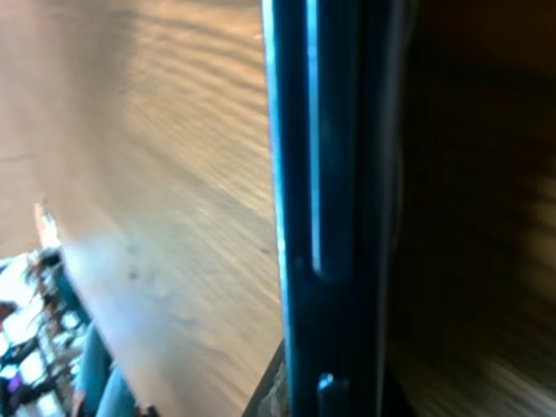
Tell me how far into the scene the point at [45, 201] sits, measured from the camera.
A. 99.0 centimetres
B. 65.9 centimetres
B
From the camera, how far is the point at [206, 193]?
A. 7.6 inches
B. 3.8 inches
A
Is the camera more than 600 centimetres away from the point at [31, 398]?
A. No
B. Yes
A
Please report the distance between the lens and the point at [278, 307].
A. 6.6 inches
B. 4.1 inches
A
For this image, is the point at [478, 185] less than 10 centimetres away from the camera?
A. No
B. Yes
B
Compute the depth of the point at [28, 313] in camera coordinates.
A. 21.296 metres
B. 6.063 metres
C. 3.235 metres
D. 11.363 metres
C
